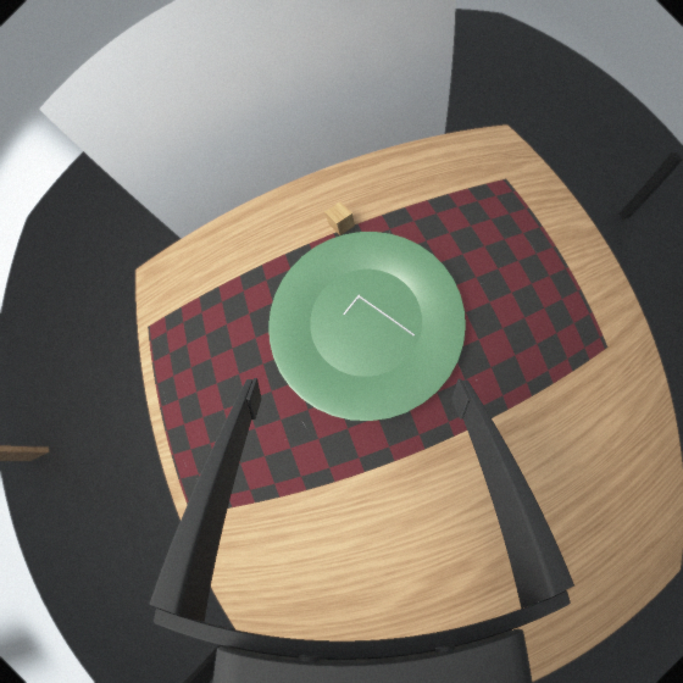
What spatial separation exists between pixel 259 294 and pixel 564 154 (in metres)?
1.992

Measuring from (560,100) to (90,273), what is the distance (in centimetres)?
390.3

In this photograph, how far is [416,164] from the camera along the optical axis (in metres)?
0.404

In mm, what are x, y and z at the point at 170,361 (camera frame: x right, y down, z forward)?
(-264, 31, 391)

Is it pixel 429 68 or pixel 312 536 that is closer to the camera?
pixel 312 536

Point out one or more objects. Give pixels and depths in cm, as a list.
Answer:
- plate [362,340]: 34.7 cm
- hex key [378,311]: 35.0 cm
- block [339,218]: 36.3 cm

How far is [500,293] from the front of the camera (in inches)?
13.21

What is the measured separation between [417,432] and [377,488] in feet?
0.269

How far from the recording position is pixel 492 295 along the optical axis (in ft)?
1.105

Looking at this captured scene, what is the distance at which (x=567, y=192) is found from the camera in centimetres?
35.2

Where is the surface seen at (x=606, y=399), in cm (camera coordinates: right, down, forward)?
(36.9, 8.1, 27.6)

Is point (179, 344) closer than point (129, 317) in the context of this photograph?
Yes

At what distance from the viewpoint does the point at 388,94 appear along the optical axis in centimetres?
49.9

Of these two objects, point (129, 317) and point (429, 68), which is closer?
point (429, 68)

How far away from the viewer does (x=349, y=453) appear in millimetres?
323

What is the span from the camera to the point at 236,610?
285 mm

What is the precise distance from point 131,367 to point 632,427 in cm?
182.4

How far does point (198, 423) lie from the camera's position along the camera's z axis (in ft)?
1.184
